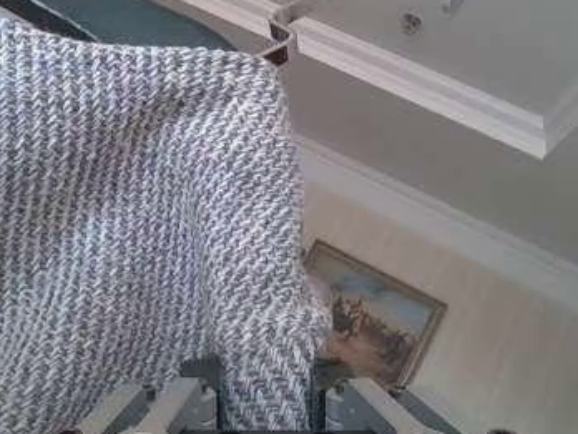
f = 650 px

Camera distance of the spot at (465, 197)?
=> 358 centimeters
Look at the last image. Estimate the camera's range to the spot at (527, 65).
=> 258 centimeters
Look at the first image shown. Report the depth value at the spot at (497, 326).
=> 365 centimeters
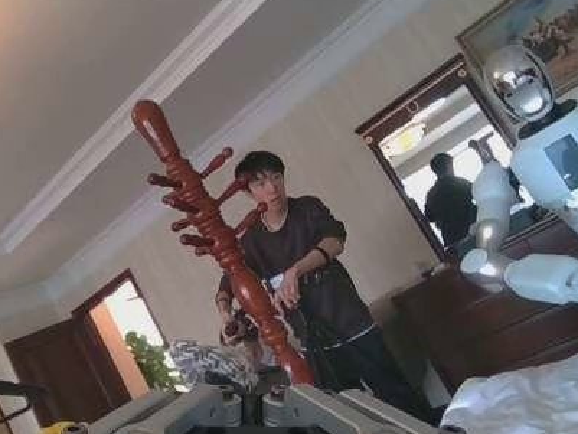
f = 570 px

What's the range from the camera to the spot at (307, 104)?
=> 395 centimeters
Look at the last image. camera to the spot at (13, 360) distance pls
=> 459 centimeters
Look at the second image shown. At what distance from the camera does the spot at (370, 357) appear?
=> 238 centimeters
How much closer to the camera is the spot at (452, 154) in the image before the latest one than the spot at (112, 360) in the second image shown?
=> 202 centimeters
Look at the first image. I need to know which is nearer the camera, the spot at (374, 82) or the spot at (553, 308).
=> the spot at (374, 82)
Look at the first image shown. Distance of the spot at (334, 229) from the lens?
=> 379 centimeters
